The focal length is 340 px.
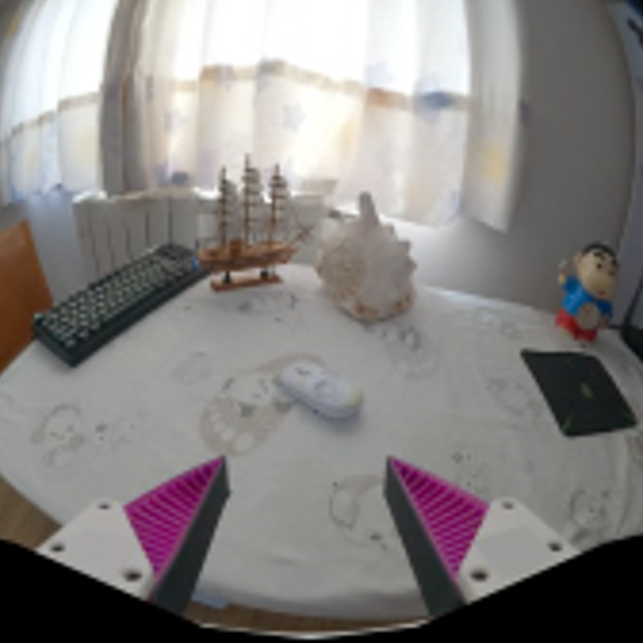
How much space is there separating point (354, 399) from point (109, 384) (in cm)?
30.1

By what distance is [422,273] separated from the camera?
0.944m

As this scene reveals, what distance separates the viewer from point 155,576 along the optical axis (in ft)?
0.190

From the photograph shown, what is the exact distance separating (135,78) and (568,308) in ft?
3.850

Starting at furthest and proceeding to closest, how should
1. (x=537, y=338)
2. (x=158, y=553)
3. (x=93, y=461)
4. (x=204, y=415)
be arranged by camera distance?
(x=537, y=338) → (x=204, y=415) → (x=93, y=461) → (x=158, y=553)

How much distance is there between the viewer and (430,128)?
2.027 feet

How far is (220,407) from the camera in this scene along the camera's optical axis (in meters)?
0.360

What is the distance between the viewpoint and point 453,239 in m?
0.871

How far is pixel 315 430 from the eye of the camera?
1.153 feet

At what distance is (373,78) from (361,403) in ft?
2.239

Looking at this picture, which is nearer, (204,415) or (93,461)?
(93,461)

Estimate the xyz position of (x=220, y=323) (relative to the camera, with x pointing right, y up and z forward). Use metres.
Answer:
(-0.156, -0.002, 0.500)

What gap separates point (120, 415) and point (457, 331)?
535mm

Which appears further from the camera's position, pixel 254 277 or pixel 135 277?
pixel 254 277

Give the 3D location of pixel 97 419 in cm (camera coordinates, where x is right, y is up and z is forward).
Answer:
(-25.3, -10.8, 30.5)

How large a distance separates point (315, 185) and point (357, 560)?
0.827 metres

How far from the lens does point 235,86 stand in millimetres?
664

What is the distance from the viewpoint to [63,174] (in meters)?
0.785

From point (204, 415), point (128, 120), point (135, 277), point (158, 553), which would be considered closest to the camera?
point (158, 553)

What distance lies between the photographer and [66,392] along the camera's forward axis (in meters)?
0.323

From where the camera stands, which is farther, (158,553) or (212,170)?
(212,170)

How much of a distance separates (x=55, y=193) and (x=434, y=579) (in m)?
1.419

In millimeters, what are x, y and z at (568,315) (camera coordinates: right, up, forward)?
(551, 19, 594)
